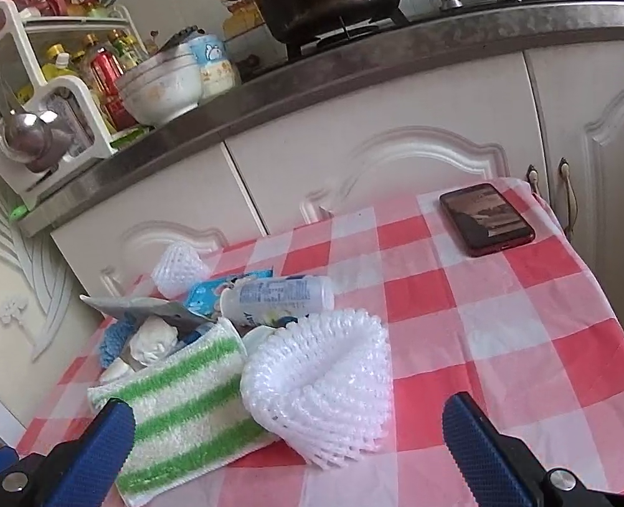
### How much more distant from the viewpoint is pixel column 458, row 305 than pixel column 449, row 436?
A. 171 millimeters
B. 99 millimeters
A.

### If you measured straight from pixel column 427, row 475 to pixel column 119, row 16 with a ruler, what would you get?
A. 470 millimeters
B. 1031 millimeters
B.

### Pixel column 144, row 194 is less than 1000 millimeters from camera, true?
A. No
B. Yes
B.

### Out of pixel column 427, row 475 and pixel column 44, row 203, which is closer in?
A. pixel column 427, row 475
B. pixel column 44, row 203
A.

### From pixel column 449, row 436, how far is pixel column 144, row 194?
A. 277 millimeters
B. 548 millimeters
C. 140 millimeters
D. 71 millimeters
B.

